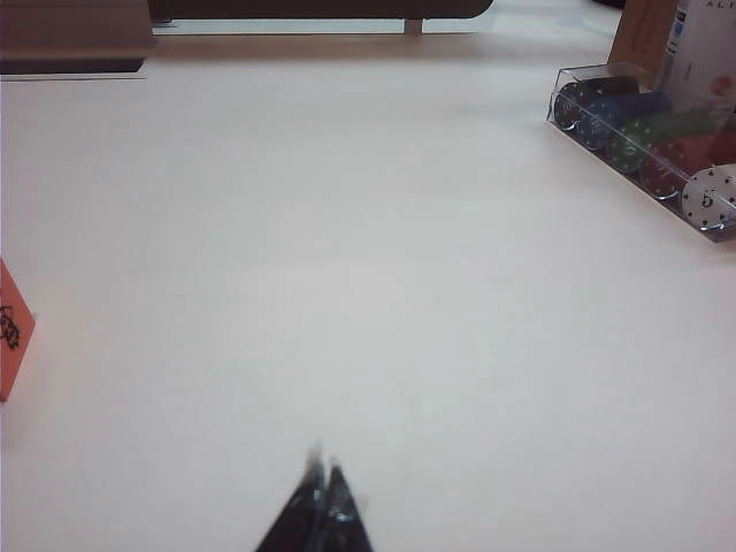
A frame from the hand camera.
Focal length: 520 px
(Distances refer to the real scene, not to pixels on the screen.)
The estimated distance from the spot at (684, 156) to the spot at (553, 282) is 15cm.
The camera's distance to the spot at (507, 225) comes out to 36cm.
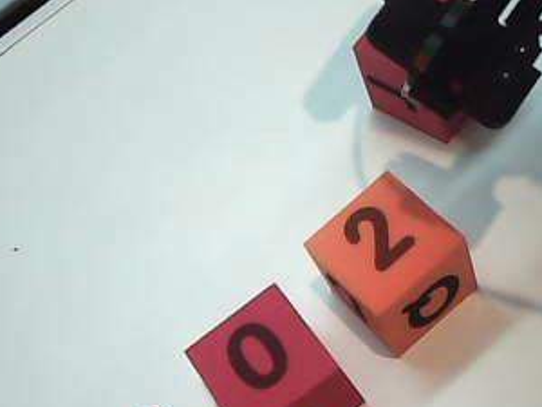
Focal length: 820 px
The estimated distance from the spot at (280, 357) to the spot at (329, 239) is 6cm.
The camera's distance to the spot at (329, 389) comes out to 34cm.
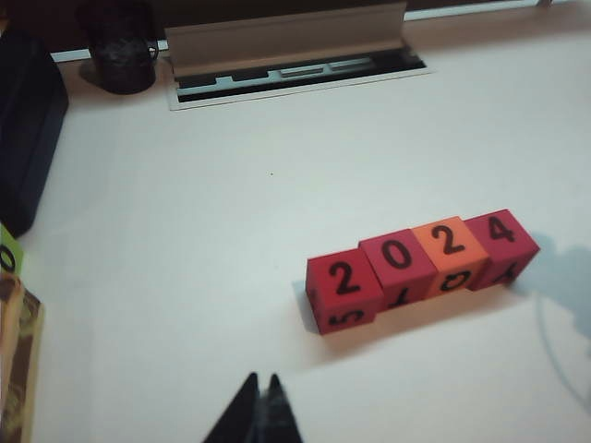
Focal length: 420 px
The estimated distance from the spot at (304, 221) to the spot at (215, 109) is 23cm.
The camera's distance to the spot at (401, 300) comes out to 38cm.
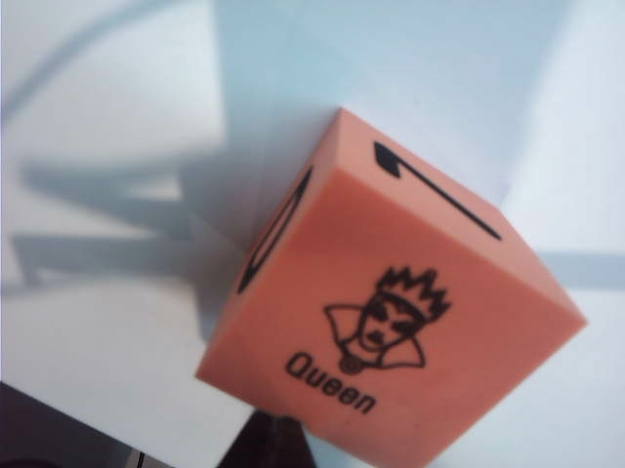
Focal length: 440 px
The estimated distance from the spot at (77, 371) to the spot at (430, 412) is 13cm.
The camera's distance to the spot at (247, 131) comes out to 12cm.
